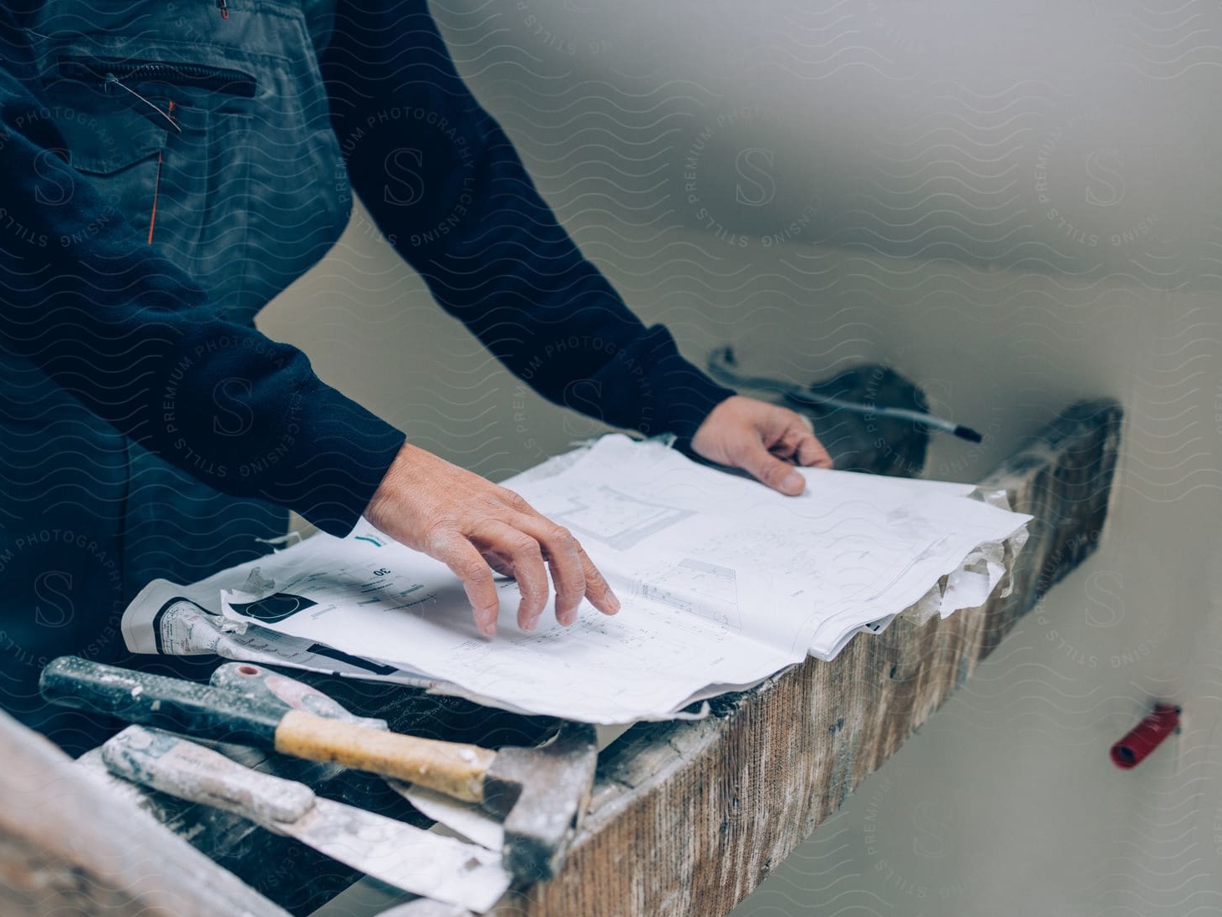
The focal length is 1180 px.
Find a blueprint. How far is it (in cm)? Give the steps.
Position in the image: (665, 578)
Opposite edges: (131, 639), (1019, 533)
Size in pixels = √((1019 − 131)² + (639 − 533)²) = 894 px
Physical size ≈ 62.8 cm
Distance from the camera = focal length × physical size / size in pixels = 1180 × 62.8 / 894 = 82.9 cm
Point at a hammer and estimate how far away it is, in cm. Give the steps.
Position in the image: (301, 733)
Opposite edges: (43, 670), (585, 806)
Size in pixels = √((585 − 43)² + (806 − 670)²) = 559 px
Physical size ≈ 28.7 cm
Distance from the camera = focal length × physical size / size in pixels = 1180 × 28.7 / 559 = 60.6 cm
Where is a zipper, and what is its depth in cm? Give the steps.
Position in the image: (162, 74)
Opposite edges: (60, 65), (257, 83)
Size in pixels = √((257 − 60)² + (83 − 65)²) = 198 px
Physical size ≈ 16.2 cm
Distance from the camera = focal length × physical size / size in pixels = 1180 × 16.2 / 198 = 96.5 cm
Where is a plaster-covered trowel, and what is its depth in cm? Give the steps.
Position in the image: (313, 819)
Opposite edges: (109, 741), (502, 891)
Size in pixels = √((502 − 109)² + (891 − 741)²) = 421 px
Physical size ≈ 20.7 cm
Distance from the camera = focal length × physical size / size in pixels = 1180 × 20.7 / 421 = 58.0 cm
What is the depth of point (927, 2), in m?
1.070
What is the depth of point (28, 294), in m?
0.817
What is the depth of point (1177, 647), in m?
1.230
